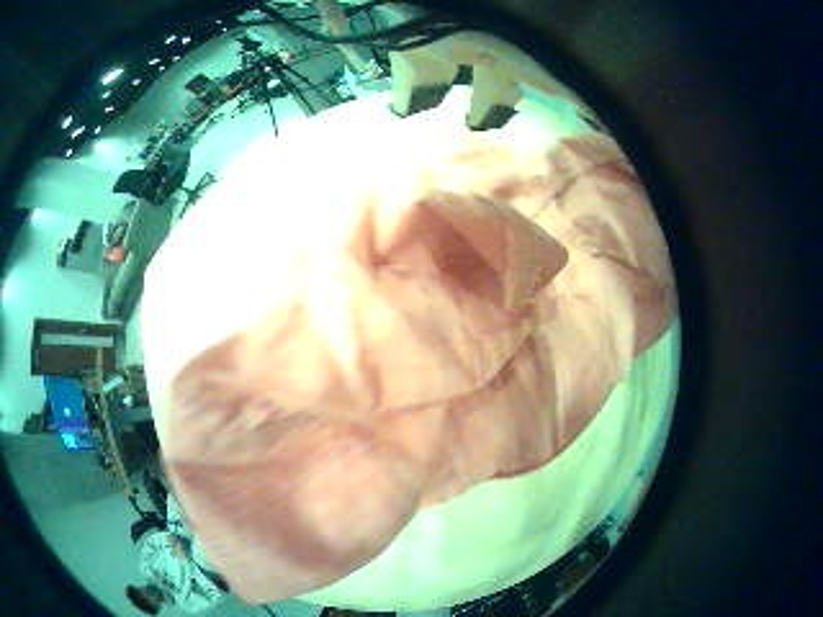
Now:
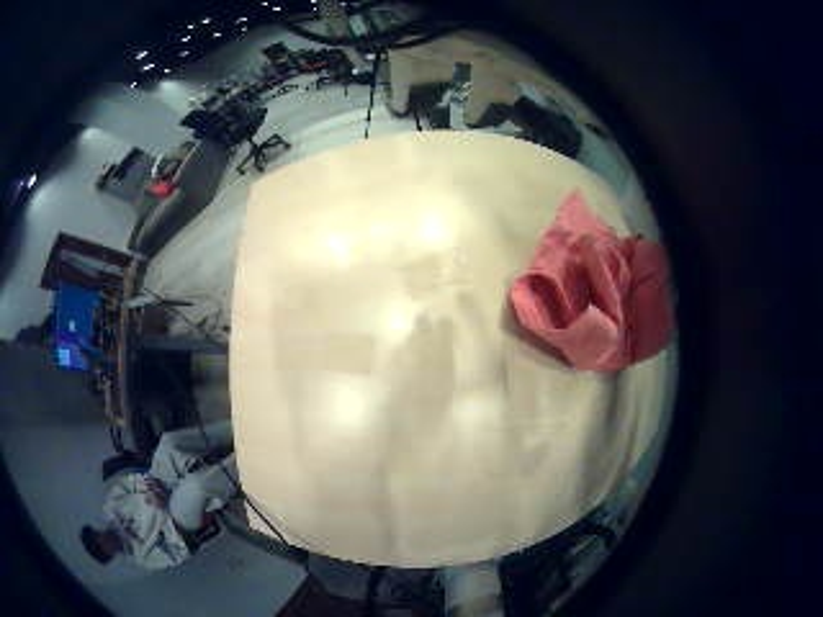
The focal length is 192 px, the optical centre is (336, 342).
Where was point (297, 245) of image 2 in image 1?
[162, 345]
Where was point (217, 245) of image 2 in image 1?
hidden
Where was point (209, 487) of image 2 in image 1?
hidden
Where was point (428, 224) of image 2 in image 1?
[230, 299]
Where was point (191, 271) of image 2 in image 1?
hidden
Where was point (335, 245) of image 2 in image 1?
[179, 343]
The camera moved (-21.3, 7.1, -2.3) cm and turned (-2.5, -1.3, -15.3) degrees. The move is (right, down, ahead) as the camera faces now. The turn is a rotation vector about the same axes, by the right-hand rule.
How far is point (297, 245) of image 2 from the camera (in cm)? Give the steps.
Match in image 1: (162, 345)
Lens distortion: too large to triangulate
Depth by eye ≈ 28.1 cm
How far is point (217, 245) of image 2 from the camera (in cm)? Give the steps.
Match in image 1: hidden, so can't triangulate
Depth by eye ≈ 161.3 cm
